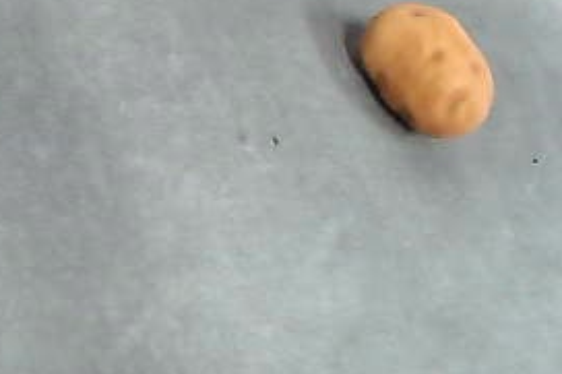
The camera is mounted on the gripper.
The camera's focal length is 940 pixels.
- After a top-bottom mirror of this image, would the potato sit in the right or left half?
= right
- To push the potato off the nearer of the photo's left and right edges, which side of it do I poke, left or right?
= left
